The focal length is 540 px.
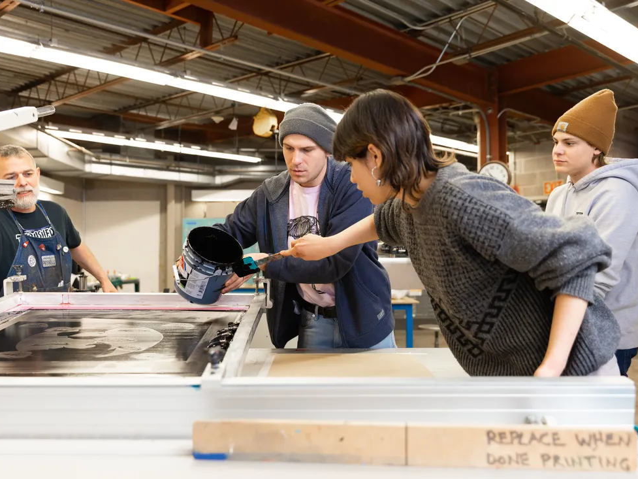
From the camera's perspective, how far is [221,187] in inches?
413

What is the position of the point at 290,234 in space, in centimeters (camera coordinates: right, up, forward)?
(-9, 2, 170)

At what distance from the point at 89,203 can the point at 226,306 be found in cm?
966

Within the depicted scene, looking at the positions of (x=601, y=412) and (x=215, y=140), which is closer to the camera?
(x=601, y=412)

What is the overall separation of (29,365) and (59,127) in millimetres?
6869

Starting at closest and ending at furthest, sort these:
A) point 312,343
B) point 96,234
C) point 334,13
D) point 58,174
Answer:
1. point 312,343
2. point 334,13
3. point 58,174
4. point 96,234

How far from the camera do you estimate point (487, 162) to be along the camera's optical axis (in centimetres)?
637

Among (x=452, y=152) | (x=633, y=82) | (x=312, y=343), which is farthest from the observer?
(x=633, y=82)

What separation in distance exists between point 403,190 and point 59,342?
85 cm

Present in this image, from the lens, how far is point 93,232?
34.1ft

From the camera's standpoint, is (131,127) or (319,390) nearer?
(319,390)

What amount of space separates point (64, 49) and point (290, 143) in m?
2.76

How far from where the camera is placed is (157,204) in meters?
10.6

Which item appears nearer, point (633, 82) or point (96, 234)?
point (633, 82)

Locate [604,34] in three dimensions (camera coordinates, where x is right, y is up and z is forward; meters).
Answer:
(1.74, 1.25, 3.35)

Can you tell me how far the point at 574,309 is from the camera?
922mm

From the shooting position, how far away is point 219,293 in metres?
1.53

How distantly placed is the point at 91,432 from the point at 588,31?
3.53m

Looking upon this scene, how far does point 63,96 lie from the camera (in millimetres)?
7029

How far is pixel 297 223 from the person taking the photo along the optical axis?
5.57ft

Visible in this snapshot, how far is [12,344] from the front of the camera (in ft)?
3.98

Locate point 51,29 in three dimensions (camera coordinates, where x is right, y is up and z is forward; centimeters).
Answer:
(-223, 175, 450)

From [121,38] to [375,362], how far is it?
5.11 meters
